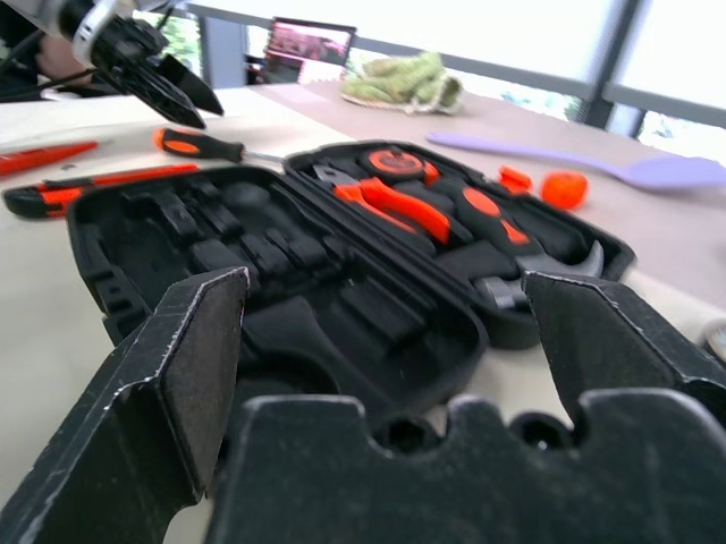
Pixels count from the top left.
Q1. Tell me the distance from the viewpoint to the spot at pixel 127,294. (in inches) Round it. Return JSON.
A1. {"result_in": 8}

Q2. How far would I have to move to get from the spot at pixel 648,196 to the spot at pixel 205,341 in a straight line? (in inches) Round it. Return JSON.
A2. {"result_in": 20}

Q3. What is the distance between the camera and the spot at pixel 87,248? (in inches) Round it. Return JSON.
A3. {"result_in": 9}

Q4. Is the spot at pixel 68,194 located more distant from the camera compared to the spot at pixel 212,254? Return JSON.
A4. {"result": true}

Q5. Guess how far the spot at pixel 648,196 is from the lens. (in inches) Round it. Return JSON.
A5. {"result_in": 18}

